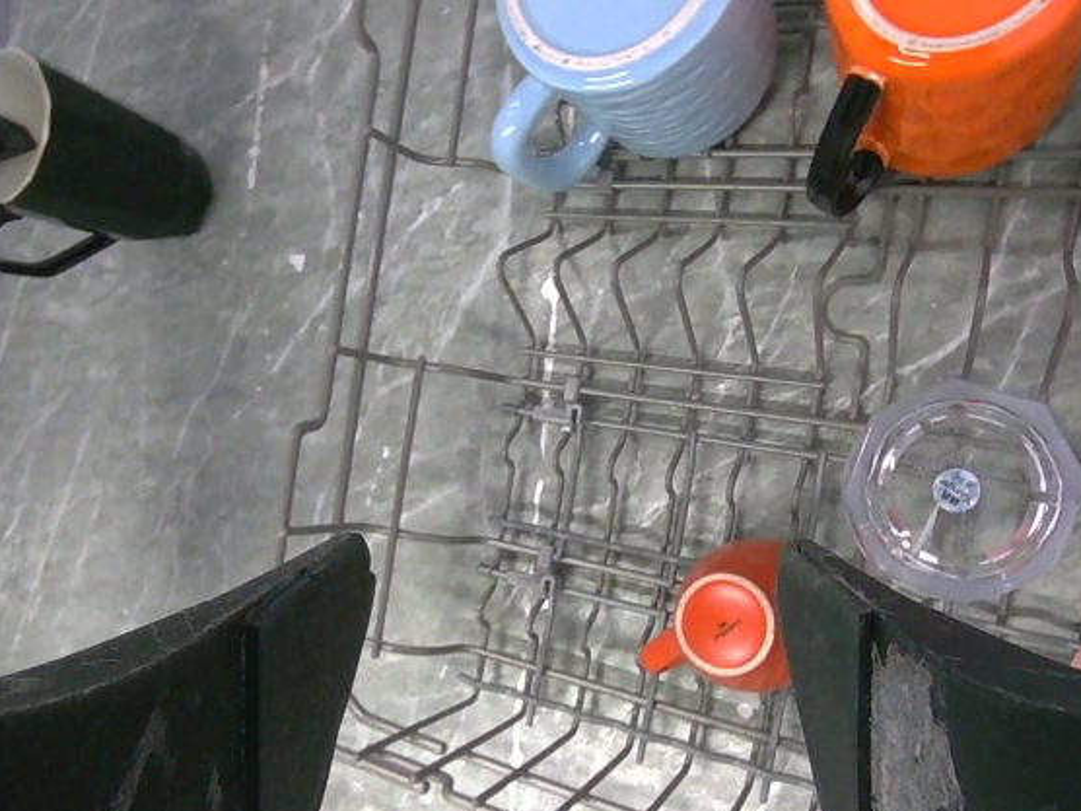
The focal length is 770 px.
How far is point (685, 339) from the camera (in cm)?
36.4
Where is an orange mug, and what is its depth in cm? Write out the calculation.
Pixel: (724, 633)
Edge pixels: (715, 551), (715, 683)
Apparent size = 683 - 551 = 132 px
Physical size ≈ 5.1 cm
Distance from the camera = focal length * physical size / apparent size = 770 * 5.1 / 132 = 29.7 cm
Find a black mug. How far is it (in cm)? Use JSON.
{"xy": [105, 174], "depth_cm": 42.3}
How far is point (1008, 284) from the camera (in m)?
0.31
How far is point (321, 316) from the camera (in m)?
0.46
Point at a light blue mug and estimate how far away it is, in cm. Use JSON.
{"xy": [662, 76], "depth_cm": 27.4}
